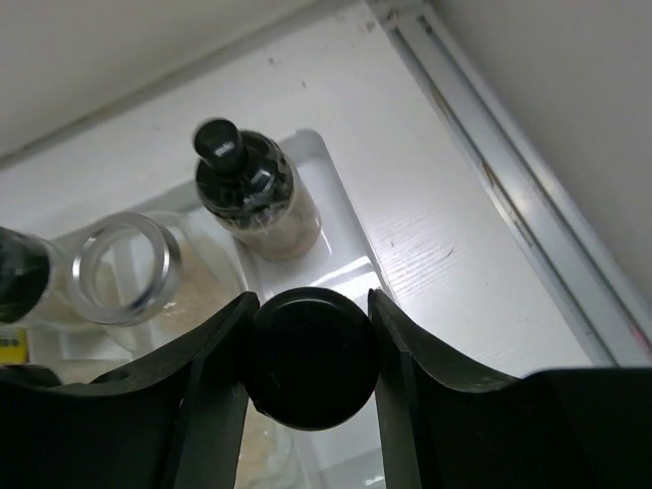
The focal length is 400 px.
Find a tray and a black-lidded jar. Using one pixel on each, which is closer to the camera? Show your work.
Tray: at (346, 243), depth ≈ 33.2 cm
Black-lidded jar: at (309, 362), depth ≈ 11.4 cm
Comparison: 11.4 < 33.2
Closer to the camera: black-lidded jar
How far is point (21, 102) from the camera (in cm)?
38.8
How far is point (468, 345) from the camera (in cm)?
29.9
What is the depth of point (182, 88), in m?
0.406
